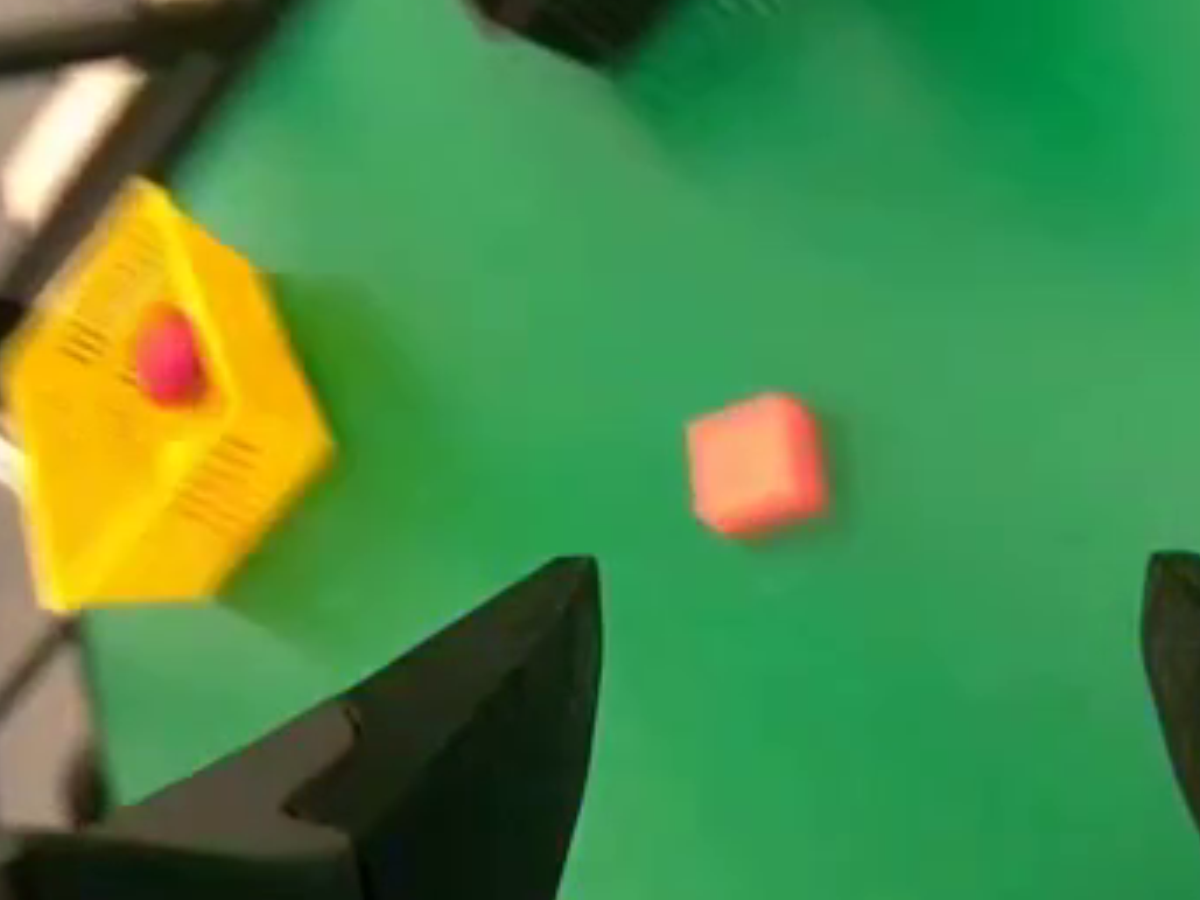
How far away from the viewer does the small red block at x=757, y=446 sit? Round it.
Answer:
About 30 centimetres.
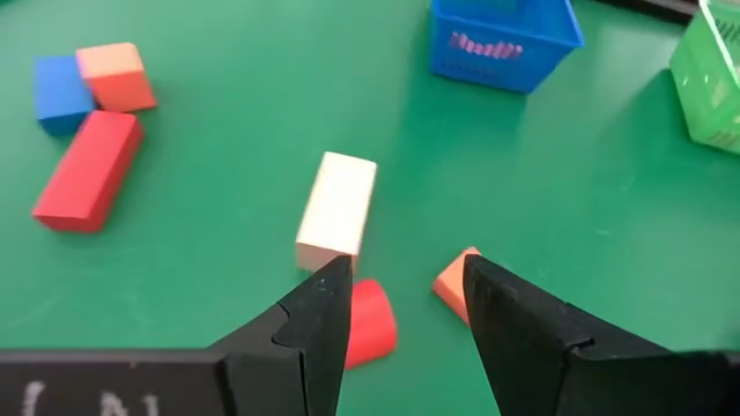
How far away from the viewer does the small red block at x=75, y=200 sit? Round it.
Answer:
About 19 centimetres.
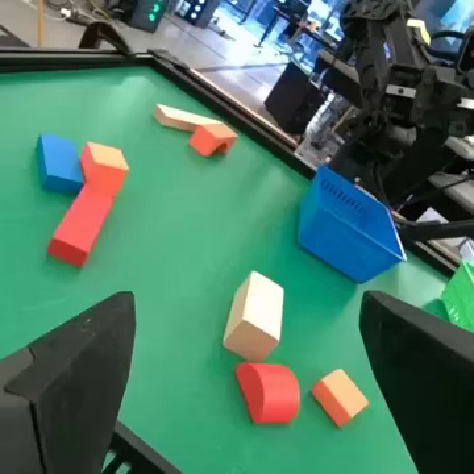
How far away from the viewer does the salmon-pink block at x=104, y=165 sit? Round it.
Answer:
About 34 centimetres.
